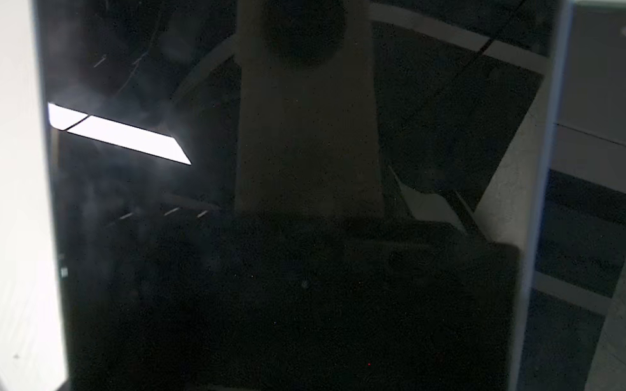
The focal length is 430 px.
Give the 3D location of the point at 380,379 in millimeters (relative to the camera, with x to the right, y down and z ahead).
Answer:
(9, 24, 67)

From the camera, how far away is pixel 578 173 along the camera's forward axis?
14.5 centimetres

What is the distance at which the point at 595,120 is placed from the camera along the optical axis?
0.144 m

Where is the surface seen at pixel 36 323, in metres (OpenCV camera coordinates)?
(-0.110, 0.046, 0.169)

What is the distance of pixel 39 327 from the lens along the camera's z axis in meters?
0.170

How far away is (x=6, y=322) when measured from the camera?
0.170 meters

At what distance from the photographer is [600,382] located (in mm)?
152

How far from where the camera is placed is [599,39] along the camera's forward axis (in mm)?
144

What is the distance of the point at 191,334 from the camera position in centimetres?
6.5

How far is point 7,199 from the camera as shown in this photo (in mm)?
167

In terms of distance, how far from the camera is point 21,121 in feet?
0.539

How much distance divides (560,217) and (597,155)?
2.3cm

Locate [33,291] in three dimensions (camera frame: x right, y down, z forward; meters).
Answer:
(-0.112, 0.035, 0.169)
